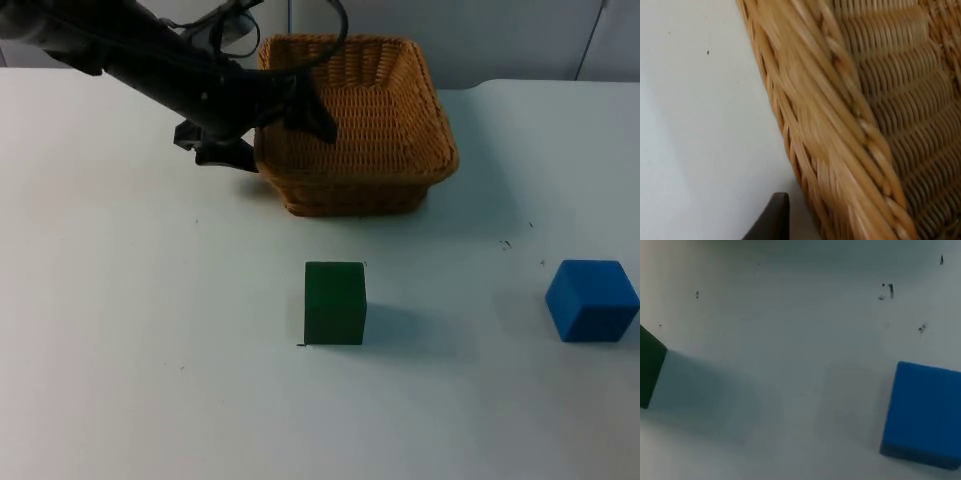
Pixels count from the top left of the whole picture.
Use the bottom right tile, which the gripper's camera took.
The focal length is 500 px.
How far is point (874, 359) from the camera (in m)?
0.354
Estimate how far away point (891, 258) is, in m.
0.372
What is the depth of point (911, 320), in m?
0.357
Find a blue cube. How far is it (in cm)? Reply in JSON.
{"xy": [931, 413], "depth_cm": 28.7}
